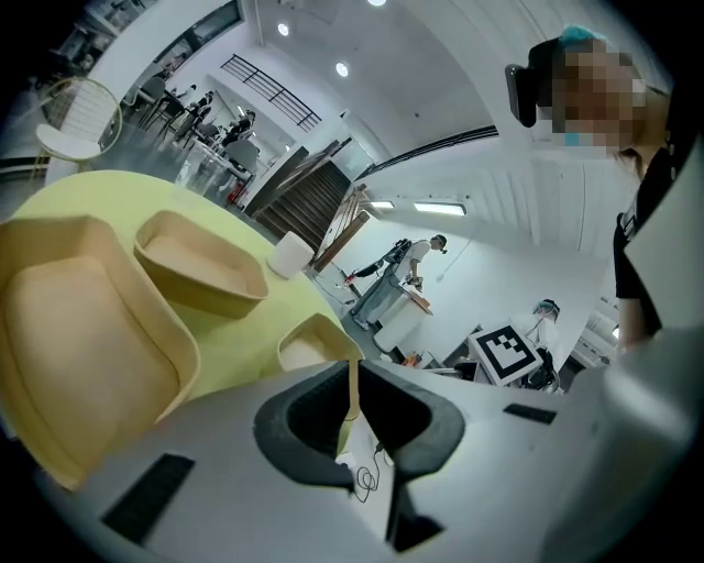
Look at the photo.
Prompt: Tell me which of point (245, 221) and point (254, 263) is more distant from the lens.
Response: point (245, 221)

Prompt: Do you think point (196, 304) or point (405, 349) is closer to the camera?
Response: point (196, 304)

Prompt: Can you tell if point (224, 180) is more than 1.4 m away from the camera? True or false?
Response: true

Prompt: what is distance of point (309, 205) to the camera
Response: 3.38 m

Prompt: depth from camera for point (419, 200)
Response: 3.33 m

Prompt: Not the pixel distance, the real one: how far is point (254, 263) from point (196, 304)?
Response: 0.12 m

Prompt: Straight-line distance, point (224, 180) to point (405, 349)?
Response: 3.67 m

